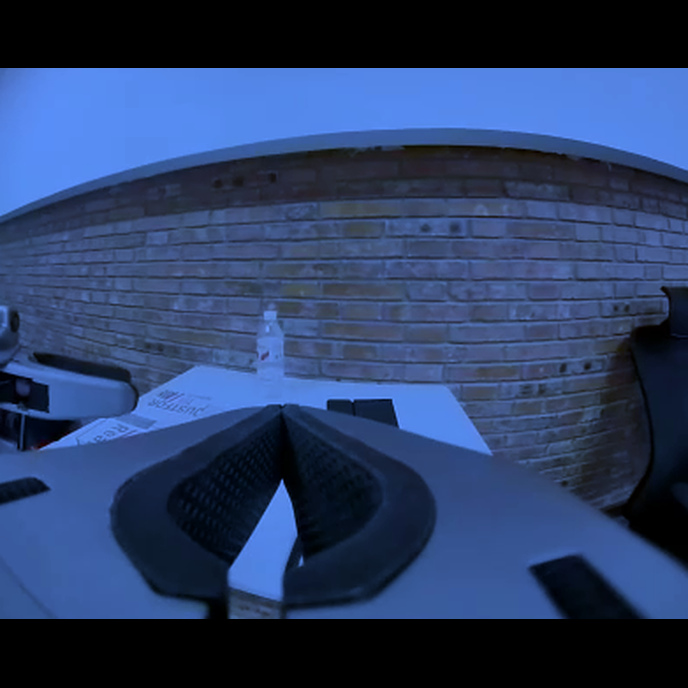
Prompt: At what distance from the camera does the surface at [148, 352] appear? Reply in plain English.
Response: Roughly 34.5 inches.

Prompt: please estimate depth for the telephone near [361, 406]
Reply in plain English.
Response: About 19.5 inches.

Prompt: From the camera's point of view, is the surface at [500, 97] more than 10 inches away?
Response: Yes.

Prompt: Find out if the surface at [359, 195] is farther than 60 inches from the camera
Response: No.

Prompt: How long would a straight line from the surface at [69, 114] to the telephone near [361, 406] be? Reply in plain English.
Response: roughly 63.2 inches

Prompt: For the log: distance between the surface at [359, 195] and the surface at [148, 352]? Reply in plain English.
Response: Around 37.9 inches, point to point.

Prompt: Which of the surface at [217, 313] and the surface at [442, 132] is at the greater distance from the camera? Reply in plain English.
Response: Farther: the surface at [217, 313]

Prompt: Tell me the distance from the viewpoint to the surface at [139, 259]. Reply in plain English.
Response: 30.9 inches, roughly.

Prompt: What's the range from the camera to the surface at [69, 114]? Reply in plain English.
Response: 18.7 inches, roughly.

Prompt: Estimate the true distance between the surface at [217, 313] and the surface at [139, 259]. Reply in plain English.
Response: It's about 16.2 inches.

